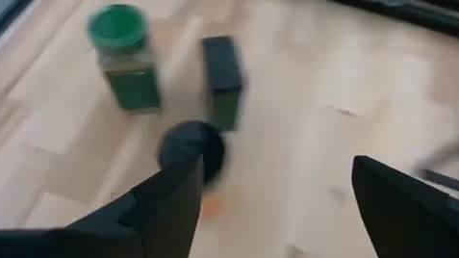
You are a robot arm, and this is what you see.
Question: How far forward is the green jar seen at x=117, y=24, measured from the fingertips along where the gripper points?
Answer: 160 mm

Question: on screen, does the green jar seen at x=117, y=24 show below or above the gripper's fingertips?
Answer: Above

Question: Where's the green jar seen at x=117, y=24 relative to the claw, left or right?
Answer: Left

